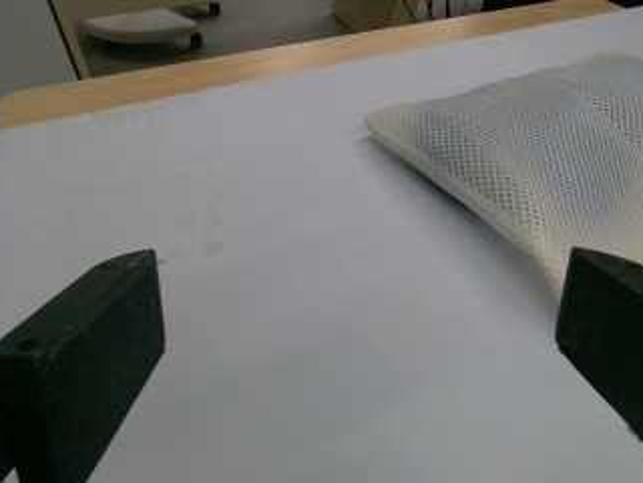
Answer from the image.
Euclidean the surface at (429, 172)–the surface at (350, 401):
15.7 cm.
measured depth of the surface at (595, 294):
8.6 cm.
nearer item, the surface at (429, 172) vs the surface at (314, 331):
The surface at (314, 331).
